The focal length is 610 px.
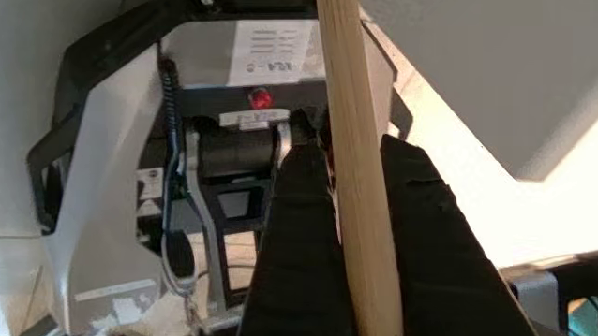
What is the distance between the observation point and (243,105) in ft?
2.680

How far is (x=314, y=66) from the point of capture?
821 mm

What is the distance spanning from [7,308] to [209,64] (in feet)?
2.743

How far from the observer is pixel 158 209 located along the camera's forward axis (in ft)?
3.089

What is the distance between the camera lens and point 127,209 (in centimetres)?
88.8

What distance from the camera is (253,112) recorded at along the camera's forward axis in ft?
2.760

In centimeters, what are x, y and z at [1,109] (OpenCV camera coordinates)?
(-47.1, -9.3, 97.0)

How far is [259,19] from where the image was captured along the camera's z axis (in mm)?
738

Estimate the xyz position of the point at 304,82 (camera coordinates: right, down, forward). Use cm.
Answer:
(0.7, -11.4, 83.0)

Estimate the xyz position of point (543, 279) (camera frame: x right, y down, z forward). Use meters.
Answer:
(0.244, 0.112, 0.604)

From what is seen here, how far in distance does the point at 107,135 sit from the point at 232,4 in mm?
231

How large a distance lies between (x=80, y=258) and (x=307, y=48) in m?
0.457

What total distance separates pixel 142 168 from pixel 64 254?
0.177 meters

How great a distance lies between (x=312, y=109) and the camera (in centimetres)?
88.5

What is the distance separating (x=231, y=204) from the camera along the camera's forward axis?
38.09 inches

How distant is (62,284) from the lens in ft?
3.018

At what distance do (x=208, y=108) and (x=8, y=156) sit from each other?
1.454ft

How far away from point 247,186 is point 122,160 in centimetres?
21.6
